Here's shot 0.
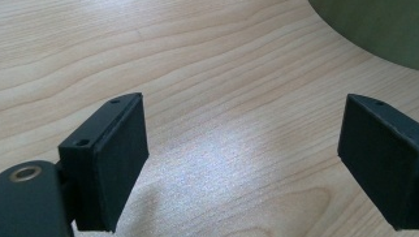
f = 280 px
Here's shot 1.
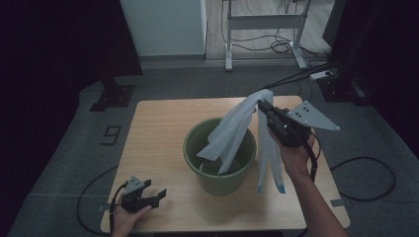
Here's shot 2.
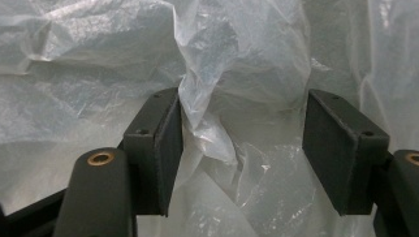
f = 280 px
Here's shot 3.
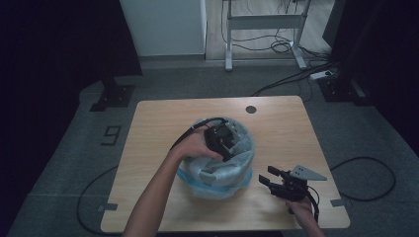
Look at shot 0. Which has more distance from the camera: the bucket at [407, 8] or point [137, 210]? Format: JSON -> {"estimate": "bucket at [407, 8]"}
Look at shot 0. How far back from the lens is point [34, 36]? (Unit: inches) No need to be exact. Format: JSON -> {"estimate_in": 7}
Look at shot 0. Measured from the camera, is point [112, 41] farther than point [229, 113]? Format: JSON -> {"estimate": true}
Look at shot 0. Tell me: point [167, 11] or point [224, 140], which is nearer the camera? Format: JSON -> {"estimate": "point [224, 140]"}
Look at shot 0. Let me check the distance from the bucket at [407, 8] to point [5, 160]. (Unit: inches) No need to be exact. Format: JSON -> {"estimate_in": 9}
